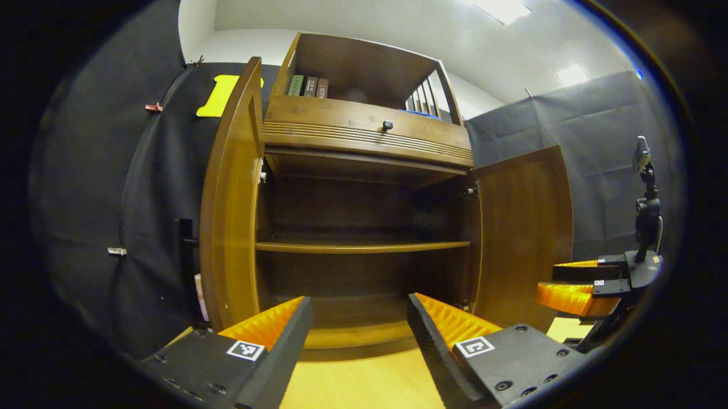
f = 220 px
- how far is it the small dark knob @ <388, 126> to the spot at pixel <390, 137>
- 31mm.
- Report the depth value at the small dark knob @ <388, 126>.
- 472mm.
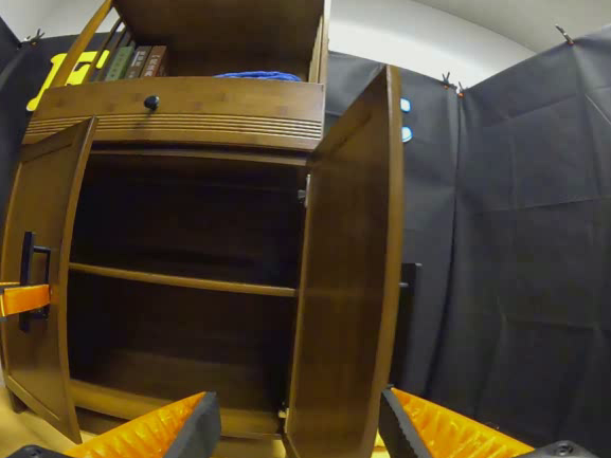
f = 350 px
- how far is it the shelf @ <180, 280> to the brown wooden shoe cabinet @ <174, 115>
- 308mm.
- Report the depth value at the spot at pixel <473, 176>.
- 1123mm.
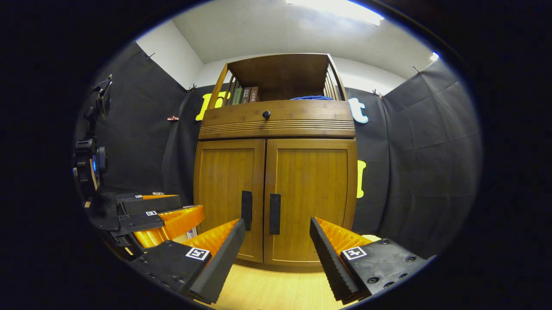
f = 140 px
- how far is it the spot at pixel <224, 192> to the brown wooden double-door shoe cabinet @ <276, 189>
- 176mm.
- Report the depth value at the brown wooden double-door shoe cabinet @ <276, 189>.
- 399mm.
